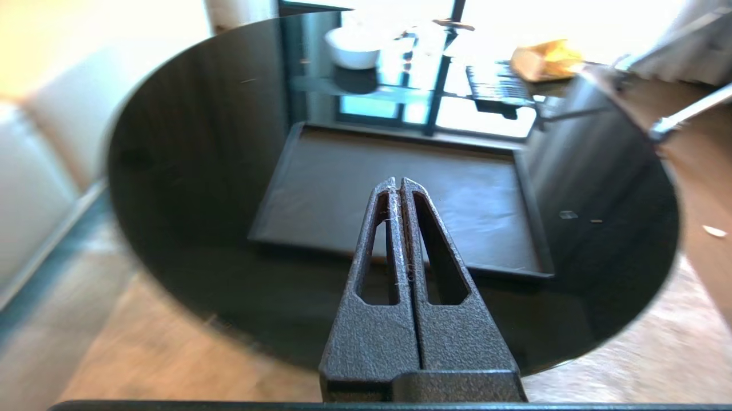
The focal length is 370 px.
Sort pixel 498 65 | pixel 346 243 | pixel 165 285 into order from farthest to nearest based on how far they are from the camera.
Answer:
pixel 498 65 > pixel 346 243 > pixel 165 285

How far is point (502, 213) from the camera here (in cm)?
51.0

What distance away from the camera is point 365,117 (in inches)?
25.47

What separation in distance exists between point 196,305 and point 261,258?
0.279 feet

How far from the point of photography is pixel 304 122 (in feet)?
2.044

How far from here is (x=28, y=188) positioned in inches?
28.12

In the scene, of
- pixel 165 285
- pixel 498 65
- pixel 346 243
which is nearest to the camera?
pixel 165 285

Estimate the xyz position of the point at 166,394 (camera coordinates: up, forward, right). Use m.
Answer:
(-0.365, 0.749, -0.404)

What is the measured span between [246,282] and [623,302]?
16.93 inches

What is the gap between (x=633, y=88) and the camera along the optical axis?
181.5 cm

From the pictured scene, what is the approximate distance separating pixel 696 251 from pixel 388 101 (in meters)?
1.058

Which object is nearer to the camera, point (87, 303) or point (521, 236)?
point (521, 236)

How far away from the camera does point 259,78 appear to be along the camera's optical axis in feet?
2.317

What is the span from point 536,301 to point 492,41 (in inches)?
27.96

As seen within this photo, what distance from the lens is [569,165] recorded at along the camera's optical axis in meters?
0.594

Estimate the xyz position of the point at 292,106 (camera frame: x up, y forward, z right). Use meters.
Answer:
(0.187, 0.654, -0.130)

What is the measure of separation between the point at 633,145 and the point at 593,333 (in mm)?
397

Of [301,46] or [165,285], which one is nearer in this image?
[165,285]

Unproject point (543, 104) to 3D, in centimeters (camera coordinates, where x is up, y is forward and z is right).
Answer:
(20.9, 71.7, 34.0)

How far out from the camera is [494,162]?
0.581 metres

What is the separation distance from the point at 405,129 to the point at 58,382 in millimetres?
846

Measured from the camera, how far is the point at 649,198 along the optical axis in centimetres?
54.7

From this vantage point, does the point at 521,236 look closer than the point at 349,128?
Yes
